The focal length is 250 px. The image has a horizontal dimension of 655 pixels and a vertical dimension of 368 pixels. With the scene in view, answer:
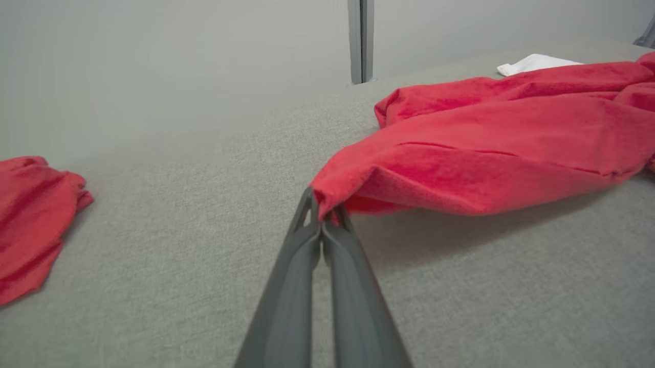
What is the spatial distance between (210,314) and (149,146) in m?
0.263

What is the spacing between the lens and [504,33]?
684 millimetres

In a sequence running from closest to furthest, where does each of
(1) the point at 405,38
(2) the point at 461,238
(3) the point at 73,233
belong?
(2) the point at 461,238
(3) the point at 73,233
(1) the point at 405,38

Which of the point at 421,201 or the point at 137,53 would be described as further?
the point at 137,53

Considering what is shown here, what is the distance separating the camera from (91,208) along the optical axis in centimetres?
23.7

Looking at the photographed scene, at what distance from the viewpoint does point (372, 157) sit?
131 millimetres

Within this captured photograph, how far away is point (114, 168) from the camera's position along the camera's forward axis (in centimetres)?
29.1

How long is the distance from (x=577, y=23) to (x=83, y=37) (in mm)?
1283

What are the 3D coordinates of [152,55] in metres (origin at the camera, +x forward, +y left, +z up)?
(0.521, 0.374, 0.263)

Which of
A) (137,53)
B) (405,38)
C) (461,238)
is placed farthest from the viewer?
(405,38)

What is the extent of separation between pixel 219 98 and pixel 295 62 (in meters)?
0.206

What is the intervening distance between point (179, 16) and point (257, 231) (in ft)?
1.759

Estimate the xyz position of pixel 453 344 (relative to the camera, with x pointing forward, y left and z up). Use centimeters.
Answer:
(12.5, -6.4, -8.5)

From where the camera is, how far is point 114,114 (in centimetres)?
57.6

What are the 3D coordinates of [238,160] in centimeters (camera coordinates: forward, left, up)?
(25.8, 9.1, 1.8)

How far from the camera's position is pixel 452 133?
0.144 metres

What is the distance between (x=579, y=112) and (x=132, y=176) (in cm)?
39.5

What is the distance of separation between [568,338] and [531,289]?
26 millimetres

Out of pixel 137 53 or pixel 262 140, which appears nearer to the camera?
pixel 262 140

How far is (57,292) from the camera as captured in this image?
0.171m

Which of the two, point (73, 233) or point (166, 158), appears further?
point (166, 158)

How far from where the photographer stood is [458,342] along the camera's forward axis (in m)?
0.125

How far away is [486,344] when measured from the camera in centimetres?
12.3
